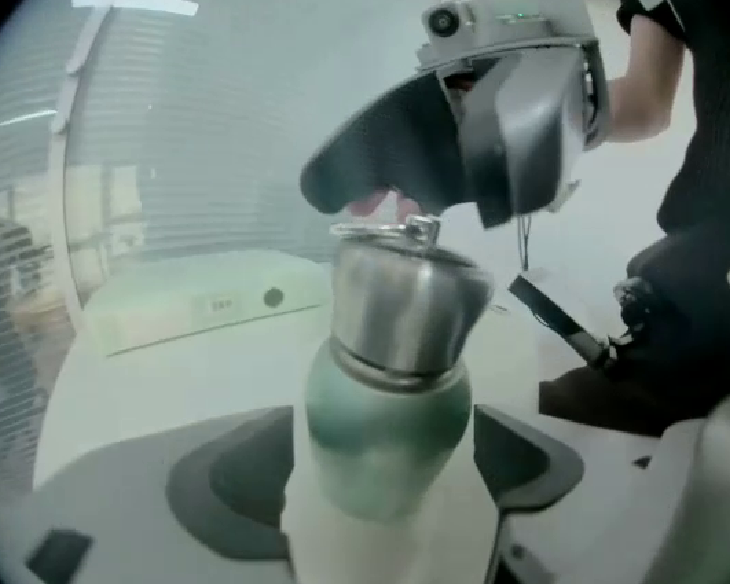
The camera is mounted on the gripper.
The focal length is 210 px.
the travel cup camera depth (centimetres): 4
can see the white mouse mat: No.
